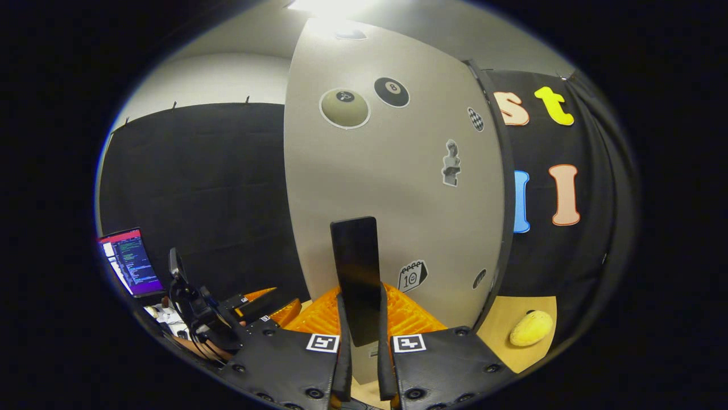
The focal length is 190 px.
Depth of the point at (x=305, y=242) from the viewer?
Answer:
4.7 in
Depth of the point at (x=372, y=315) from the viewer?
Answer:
4.7 in
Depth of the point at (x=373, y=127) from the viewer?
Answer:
5.5 in
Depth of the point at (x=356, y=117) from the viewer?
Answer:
5.2 in
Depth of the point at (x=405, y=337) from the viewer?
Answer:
2.5 in
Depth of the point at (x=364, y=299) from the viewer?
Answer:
4.7 in
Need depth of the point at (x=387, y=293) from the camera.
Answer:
4.8 in
